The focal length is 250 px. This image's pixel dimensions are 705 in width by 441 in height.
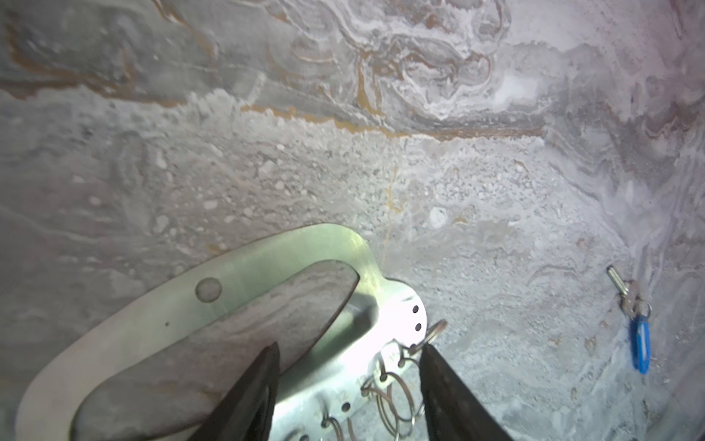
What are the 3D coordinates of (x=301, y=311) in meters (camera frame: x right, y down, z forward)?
(-0.019, 0.036, 0.101)

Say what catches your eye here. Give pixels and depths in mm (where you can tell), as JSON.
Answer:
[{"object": "rings", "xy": [396, 397]}, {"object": "blue tag", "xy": [642, 345], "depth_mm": 193}]

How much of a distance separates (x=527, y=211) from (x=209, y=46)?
0.560 feet

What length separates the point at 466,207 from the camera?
12.8cm

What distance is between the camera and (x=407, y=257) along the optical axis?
0.384ft

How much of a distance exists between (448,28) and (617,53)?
0.468 feet

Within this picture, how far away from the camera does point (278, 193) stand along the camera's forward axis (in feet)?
0.310

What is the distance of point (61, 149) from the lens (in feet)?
0.236

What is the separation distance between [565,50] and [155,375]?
0.819 ft

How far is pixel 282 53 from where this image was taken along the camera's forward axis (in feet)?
0.301

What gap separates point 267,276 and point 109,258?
0.048 m

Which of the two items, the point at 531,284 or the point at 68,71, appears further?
the point at 531,284

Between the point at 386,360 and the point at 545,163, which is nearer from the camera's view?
the point at 386,360

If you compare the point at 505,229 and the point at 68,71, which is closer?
the point at 68,71

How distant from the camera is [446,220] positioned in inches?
4.89

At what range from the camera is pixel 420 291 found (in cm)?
12.1

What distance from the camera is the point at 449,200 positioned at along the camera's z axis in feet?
0.406

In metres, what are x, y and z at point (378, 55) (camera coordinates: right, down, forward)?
(0.012, -0.064, 0.105)
